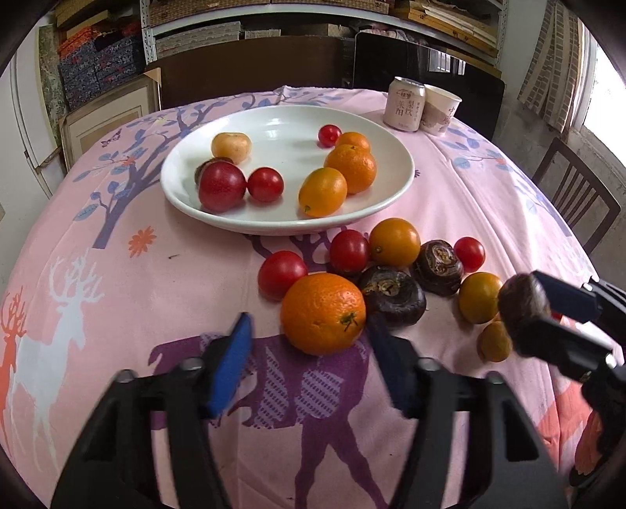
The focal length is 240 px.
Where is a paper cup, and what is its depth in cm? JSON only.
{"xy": [440, 107], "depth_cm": 30.1}
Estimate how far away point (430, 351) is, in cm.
13.5
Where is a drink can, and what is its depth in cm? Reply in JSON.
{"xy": [407, 94], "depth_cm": 29.2}
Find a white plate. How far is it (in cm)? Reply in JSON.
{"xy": [283, 133], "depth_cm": 28.8}
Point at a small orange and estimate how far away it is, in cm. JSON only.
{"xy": [322, 311], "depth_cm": 11.0}
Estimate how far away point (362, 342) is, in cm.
14.0
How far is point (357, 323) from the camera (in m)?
0.11
